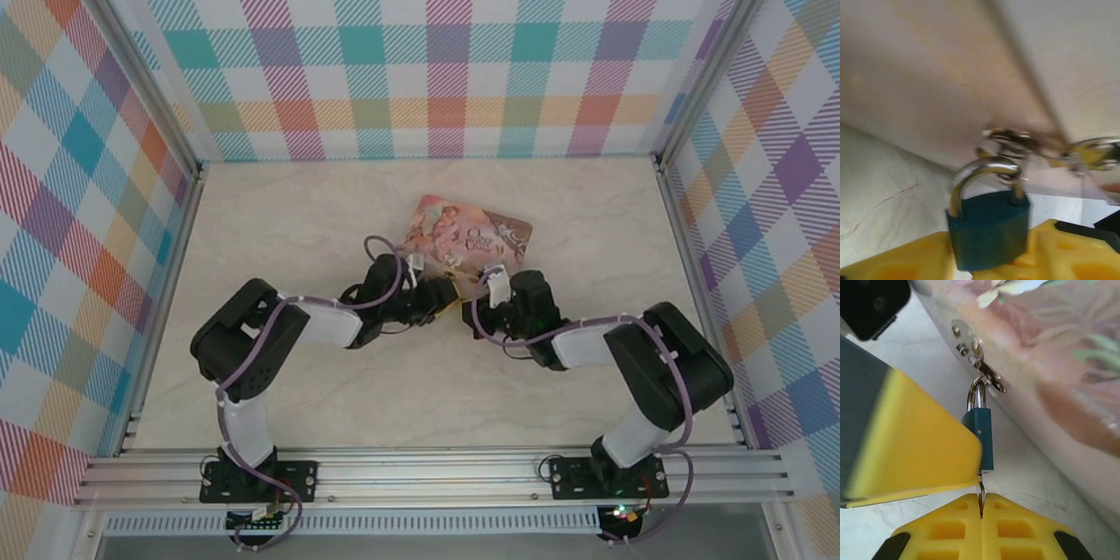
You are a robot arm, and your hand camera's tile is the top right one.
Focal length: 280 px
Looking at the image, how far left or right of the fingertips is the padlock seen at 986,229? Reply in plain English.
For the padlock seen at 986,229: 0.3 centimetres to the left.
In the camera on the hand, the padlock seen at 986,229 is how much up or down from the gripper center line? Reply in plain English.
You need 1.3 centimetres up.
From this vantage point, how far off is the padlock seen at 986,229? Reply in plain English.
About 8.2 centimetres from the camera.
